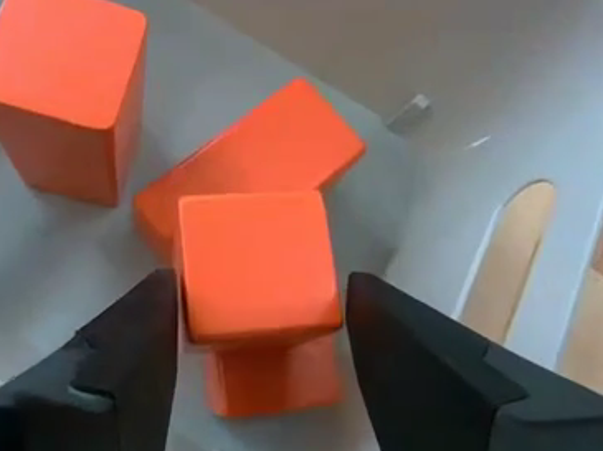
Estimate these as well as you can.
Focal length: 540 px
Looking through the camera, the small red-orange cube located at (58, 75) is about 11 centimeters away.
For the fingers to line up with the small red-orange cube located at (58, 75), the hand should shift 4 centimeters to the left.
